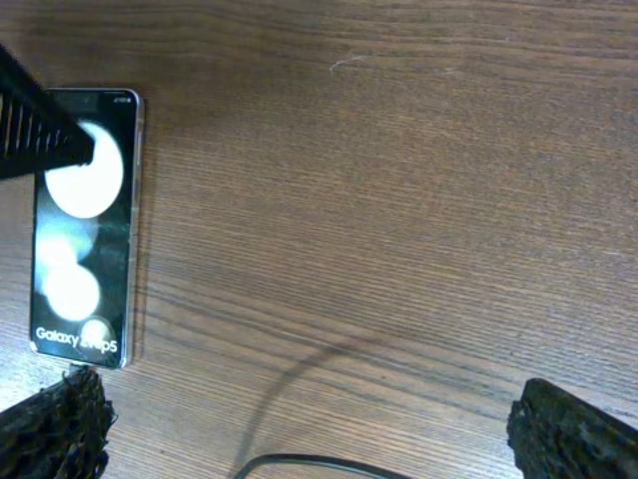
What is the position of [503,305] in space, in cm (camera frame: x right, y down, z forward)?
(9.0, 3.2, 21.2)

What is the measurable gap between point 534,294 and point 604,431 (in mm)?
152

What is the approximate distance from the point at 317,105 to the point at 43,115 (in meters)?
0.132

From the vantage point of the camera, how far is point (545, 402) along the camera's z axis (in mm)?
84

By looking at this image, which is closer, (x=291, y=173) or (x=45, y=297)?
(x=291, y=173)

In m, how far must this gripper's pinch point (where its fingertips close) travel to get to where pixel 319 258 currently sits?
0.140

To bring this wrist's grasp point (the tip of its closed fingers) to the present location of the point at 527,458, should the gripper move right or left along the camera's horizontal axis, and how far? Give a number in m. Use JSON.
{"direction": "right", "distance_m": 0.046}

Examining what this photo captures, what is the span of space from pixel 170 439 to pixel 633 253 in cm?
26.6

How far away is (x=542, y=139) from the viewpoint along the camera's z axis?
206 millimetres

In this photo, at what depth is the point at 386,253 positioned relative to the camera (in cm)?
22.4

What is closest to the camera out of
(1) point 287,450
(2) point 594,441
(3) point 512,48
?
(2) point 594,441

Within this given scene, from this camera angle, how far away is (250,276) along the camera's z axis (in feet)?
0.792

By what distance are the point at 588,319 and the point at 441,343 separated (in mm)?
69

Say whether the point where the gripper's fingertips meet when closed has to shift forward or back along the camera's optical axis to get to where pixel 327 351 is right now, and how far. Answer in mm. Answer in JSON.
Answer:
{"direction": "forward", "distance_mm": 138}

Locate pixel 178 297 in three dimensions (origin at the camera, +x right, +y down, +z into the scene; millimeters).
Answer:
(-82, 34, 252)

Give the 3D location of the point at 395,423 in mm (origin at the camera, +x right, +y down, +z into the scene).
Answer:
(40, 96, 226)

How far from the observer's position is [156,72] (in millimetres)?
251

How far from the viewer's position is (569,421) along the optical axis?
0.076m

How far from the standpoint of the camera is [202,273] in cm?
24.8

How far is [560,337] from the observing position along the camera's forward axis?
0.207 meters

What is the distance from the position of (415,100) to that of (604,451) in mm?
184

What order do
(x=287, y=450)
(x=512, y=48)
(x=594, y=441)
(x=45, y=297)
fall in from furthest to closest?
(x=45, y=297) → (x=287, y=450) → (x=512, y=48) → (x=594, y=441)

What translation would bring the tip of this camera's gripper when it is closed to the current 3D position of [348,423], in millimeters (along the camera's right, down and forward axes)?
(17, 64, 137)

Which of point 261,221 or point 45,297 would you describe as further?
point 45,297

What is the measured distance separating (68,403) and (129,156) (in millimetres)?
196

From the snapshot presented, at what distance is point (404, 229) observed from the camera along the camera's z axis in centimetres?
22.2

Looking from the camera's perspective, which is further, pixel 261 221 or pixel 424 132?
pixel 261 221
